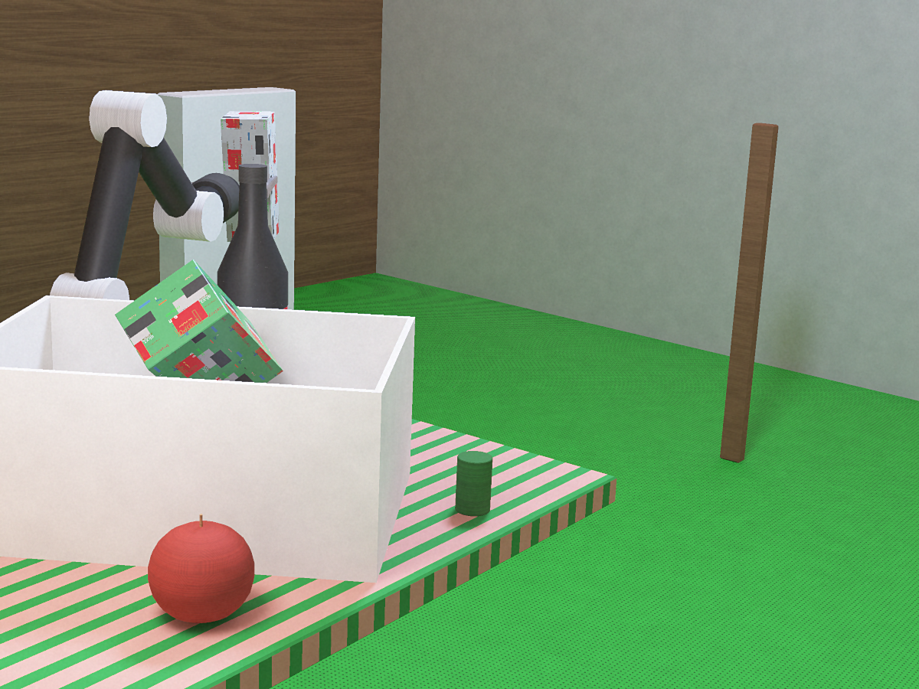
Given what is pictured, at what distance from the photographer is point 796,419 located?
149.78 inches

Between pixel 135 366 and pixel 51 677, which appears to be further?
pixel 135 366

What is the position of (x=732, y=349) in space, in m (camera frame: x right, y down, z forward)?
(0.688, 0.013, 3.373)

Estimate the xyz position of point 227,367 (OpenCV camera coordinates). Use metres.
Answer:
(-0.215, 0.022, 1.244)

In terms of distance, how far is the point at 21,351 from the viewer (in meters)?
1.298

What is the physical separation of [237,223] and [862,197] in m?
2.530

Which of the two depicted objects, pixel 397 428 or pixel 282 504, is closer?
pixel 282 504

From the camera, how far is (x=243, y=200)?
4.630 ft

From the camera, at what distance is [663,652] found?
2432 mm

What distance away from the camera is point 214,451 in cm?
112.2

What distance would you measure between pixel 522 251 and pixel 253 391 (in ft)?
12.691

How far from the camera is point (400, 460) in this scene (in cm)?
128.2

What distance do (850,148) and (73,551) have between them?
3.340m

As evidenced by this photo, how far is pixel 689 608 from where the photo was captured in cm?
260.8

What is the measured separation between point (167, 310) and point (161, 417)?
116mm

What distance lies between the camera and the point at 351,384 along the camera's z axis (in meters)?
1.364

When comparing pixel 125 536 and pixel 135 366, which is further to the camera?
pixel 135 366

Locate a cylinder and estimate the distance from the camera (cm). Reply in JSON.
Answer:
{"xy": [473, 483], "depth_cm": 128.3}
